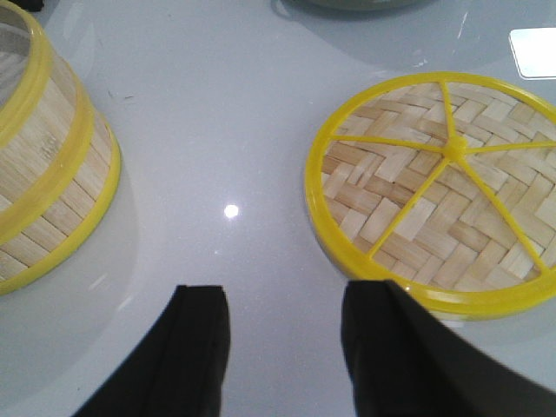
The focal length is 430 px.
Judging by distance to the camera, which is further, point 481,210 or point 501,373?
point 481,210

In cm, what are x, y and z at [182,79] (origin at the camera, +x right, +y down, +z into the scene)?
(-9.8, -12.6, 45.5)

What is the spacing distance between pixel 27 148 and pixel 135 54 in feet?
0.77

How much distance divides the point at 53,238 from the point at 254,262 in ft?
0.51

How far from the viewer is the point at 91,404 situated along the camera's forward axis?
7.0cm

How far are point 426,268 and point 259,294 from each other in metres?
0.12

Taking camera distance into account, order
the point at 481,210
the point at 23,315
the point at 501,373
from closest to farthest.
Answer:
the point at 501,373 < the point at 481,210 < the point at 23,315

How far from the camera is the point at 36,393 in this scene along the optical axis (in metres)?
0.30

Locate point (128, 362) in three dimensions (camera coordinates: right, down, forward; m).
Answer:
(-0.027, 0.031, 0.080)

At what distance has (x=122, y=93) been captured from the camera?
0.45 meters

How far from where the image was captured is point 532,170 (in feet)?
1.02

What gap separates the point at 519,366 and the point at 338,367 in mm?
114

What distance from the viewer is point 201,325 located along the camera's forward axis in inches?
3.58

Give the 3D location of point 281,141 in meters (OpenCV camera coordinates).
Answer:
(0.005, -0.053, 0.394)

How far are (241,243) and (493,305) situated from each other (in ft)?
0.60

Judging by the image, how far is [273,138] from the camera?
0.40 metres

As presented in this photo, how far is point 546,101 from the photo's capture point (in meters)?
0.36

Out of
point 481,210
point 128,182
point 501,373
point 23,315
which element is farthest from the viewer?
point 128,182

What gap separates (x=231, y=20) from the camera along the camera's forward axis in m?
0.50

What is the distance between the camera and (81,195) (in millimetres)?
344

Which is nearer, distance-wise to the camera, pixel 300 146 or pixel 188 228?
pixel 188 228

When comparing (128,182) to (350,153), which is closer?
(350,153)

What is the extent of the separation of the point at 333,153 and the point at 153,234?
0.16 m
